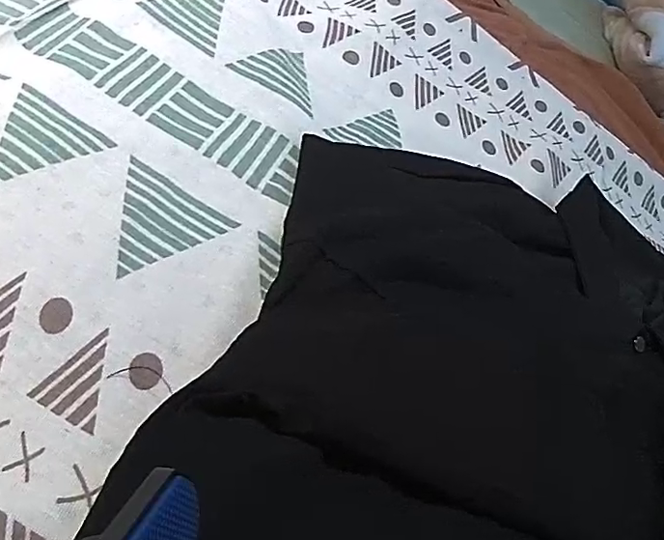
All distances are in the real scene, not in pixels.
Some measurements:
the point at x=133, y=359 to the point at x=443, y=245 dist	172 mm.
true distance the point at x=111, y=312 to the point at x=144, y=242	41 mm.
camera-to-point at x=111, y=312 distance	236 mm.
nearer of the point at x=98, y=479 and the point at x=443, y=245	The point at x=98, y=479.
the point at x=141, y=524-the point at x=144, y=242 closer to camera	The point at x=141, y=524.
